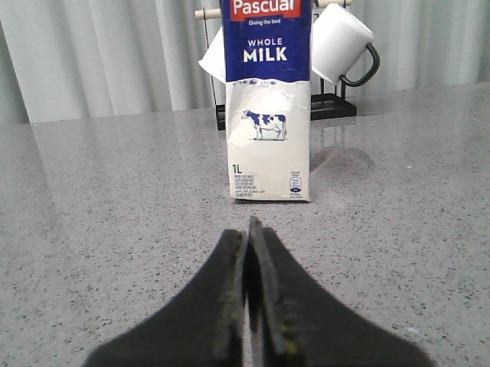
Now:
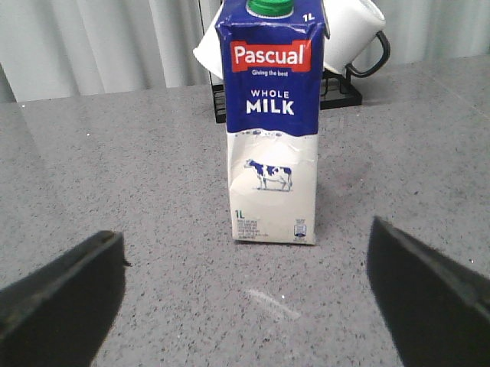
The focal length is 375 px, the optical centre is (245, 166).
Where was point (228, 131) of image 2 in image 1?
[226, 80]
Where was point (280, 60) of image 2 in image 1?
[273, 8]
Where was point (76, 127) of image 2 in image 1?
[85, 136]
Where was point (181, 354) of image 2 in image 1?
[176, 276]
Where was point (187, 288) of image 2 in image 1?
[184, 233]
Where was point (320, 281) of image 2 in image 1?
[315, 225]
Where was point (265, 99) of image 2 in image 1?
[260, 48]
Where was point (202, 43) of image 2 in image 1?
[207, 53]
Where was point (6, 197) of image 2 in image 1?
[13, 181]
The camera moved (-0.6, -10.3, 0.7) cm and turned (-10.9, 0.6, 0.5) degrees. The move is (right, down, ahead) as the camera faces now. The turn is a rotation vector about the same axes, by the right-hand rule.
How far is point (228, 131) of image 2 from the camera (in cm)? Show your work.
Match in image 1: (226, 80)
Lens distortion: small
With the camera's turn undone = (226, 80) rotated by (10.9, -0.6, -0.5) degrees = (220, 1)
Disparity in y = 1 - 131 = -130 px
Pixels from centre = 1 - 166 = -165 px
Depth = (focal length × move down - pixels from centre × move ahead) / disparity = (375 × (-10.3) - (-165) × 0.7) / (-130) = (-3862.5 - (-115.5)) / (-130) = -3747 / (-130) = 28.8 cm
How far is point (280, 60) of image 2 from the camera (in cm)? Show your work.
Match in image 1: (273, 8)
Lens distortion: small
With the camera's turn undone = (273, 8) rotated by (10.9, -0.6, -0.5) degrees = (270, -85)
Disparity in y = -85 - 60 = -145 px
Pixels from centre = -85 - 166 = -251 px
Depth = (focal length × move down - pixels from centre × move ahead) / disparity = (375 × (-10.3) - (-251) × 0.7) / (-145) = (-3862.5 - (-175.7)) / (-145) = -3686.8 / (-145) = 25.4 cm
